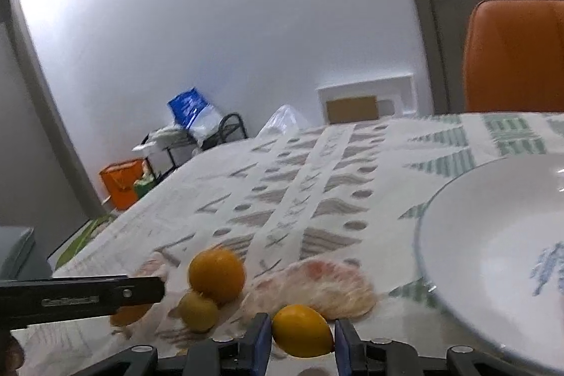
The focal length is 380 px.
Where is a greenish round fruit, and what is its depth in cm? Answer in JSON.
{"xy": [198, 312], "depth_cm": 23.9}
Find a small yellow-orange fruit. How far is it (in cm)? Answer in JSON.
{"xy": [301, 331], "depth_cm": 12.6}
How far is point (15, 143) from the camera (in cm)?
193.5
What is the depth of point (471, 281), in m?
0.205
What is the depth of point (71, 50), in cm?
199.5
